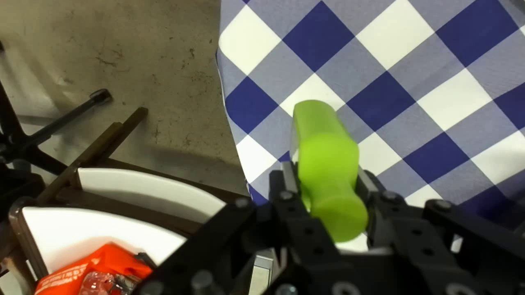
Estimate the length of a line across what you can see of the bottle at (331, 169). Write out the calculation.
Actual span ≈ 3.1 cm
Opposite edges: (297, 177), (358, 163)
Span in the image = √((358 - 297)² + (177 - 163)²) = 63 px
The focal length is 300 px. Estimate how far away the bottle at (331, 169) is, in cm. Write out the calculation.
Distance from the camera = focal length × actual span / span in the image = 300 × 3.1 / 63 = 14.8 cm
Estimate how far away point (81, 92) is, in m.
1.11
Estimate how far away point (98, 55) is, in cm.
103.1
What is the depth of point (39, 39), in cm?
103.3
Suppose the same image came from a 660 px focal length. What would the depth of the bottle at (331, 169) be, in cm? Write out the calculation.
Distance from the camera = focal length × actual span / span in the image = 660 × 3.1 / 63 = 32.5 cm
